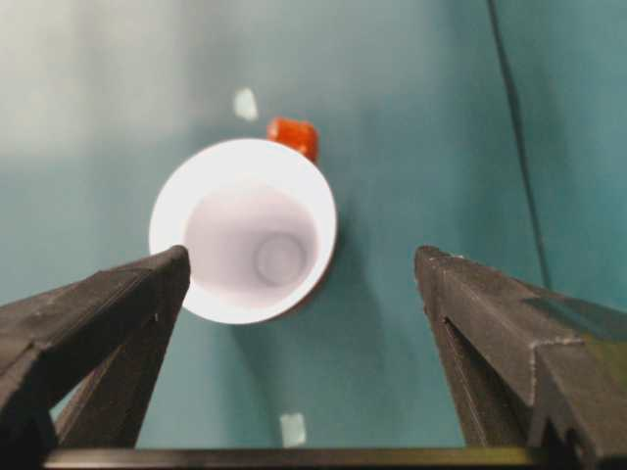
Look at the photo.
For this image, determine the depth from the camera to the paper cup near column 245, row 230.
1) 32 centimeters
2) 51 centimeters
1
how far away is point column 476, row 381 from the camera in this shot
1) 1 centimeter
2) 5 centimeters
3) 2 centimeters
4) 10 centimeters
4
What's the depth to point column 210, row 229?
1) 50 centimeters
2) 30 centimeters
2
